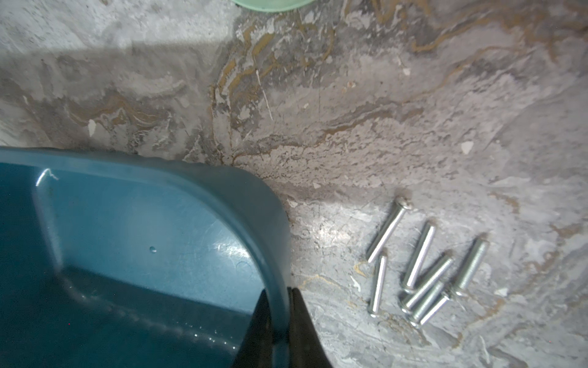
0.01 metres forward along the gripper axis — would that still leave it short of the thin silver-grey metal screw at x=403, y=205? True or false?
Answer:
true
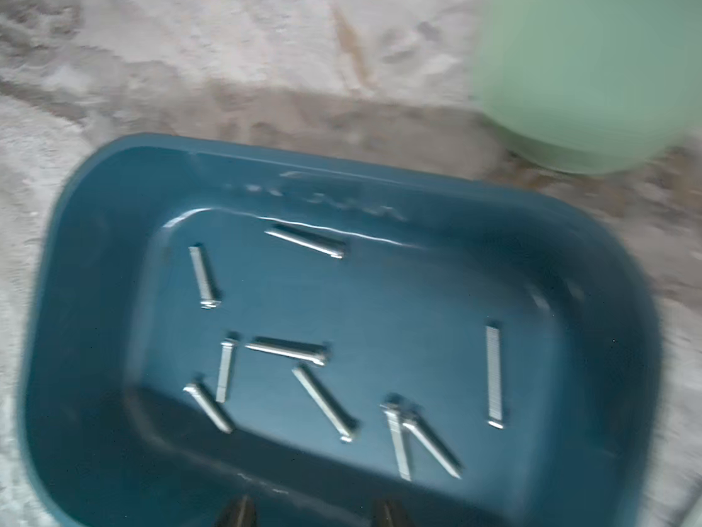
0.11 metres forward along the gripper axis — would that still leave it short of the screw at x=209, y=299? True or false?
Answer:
true
